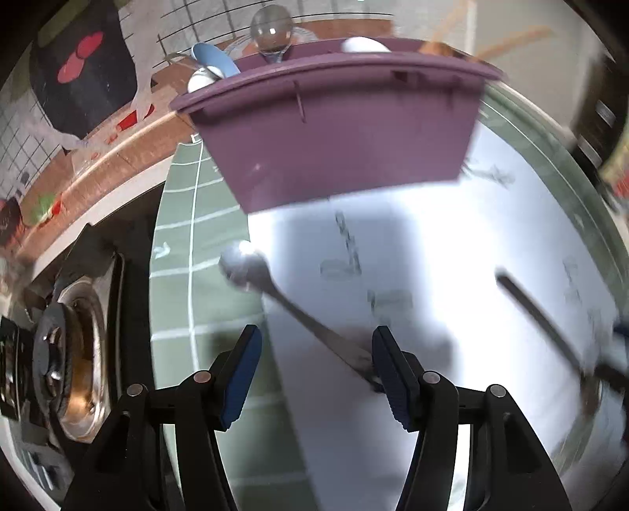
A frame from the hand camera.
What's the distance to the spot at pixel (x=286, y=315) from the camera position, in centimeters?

About 13.8 cm from the camera.

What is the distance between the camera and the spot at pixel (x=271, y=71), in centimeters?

I'd say 8.1 cm.

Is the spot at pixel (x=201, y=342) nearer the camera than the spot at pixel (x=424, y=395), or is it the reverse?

That would be the spot at pixel (x=424, y=395).

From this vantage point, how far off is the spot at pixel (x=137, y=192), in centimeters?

Maybe 23.1 cm.

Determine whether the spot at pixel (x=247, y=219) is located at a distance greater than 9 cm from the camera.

Yes

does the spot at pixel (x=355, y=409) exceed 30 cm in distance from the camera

No

